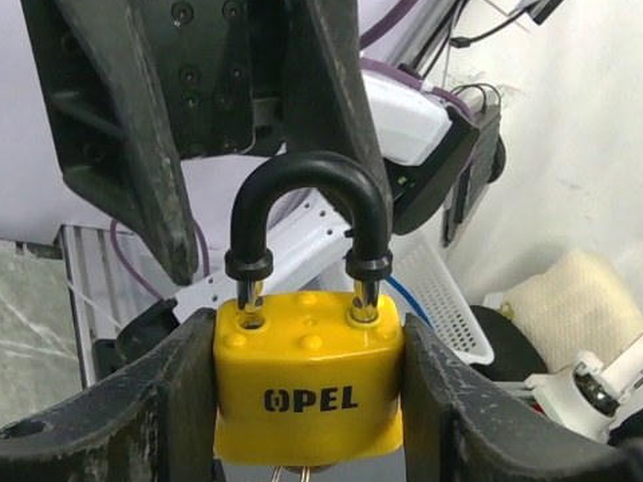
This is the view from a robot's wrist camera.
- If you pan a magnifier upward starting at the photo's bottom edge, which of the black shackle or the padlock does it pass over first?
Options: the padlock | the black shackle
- the padlock
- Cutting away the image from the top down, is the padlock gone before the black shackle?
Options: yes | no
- no
